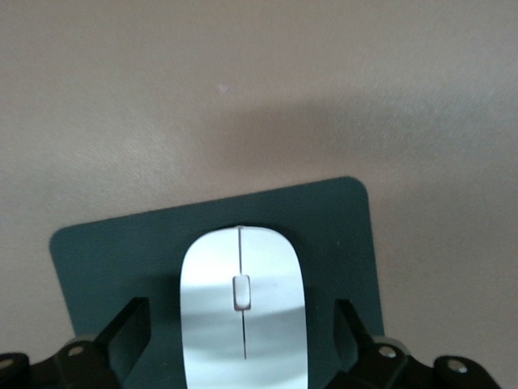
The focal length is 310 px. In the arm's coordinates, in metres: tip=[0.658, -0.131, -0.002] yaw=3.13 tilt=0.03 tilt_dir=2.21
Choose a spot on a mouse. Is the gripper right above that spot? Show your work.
Mouse: pixel (242, 305)
Going straight down, the gripper lands at: (241, 316)
Gap right in the image ≈ 0.002 m
Gap up in the image ≈ 0.019 m
Image right, in the arm's axes = (cos(yaw), sin(yaw)) = (cos(3.13), sin(3.13)) = (-1.000, 0.012)
Image up, in the arm's axes = (-sin(yaw), cos(yaw)) = (-0.012, -1.000)
Move = gap right × image right + gap up × image up = 0.002 × (-1.000, 0.012) + 0.019 × (-0.012, -1.000) = (-0.002, -0.019) m
Target = tip + move = (0.658, -0.131) + (-0.002, -0.019) = (0.656, -0.150) m
Distance to move = √((-0.002)² + (-0.019)²) = 0.019 m
Lined up (within 0.02 m)? 0.019 < 0.02, so yes
